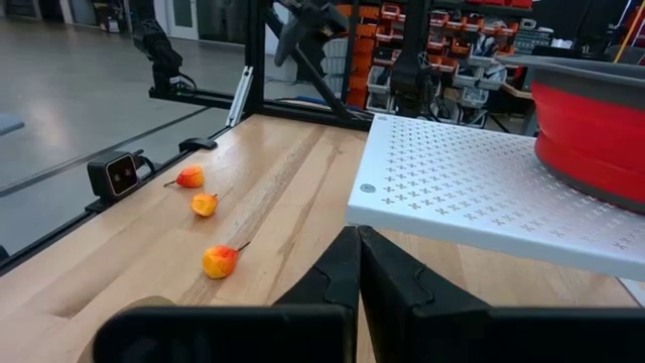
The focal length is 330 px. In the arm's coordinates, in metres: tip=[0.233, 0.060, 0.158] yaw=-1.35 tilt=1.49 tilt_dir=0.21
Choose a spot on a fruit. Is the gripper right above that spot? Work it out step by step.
Fruit: at (205, 202)
Spot straight below the gripper: below the picture
Error right in the picture ≈ -0.141 m
Error up in the picture ≈ 0.250 m
Picture right, in the arm's axes = (cos(yaw), sin(yaw)) = (cos(-1.35), sin(-1.35)) = (0.219, -0.976)
Picture up, in the arm's axes = (-sin(yaw), cos(yaw)) = (0.976, 0.219)
Move = error right * picture right + error up * picture up = -0.141 * (0.219, -0.976) + 0.250 * (0.976, 0.219) = (0.213, 0.192) m
New position = tip + move = (0.233, 0.060) + (0.213, 0.192) = (0.446, 0.252) m
Distance to move = sqrt(0.213^2 + 0.192^2) = 0.287 m
Lined up (within 0.02 m)? 0.287 >= 0.02, so no
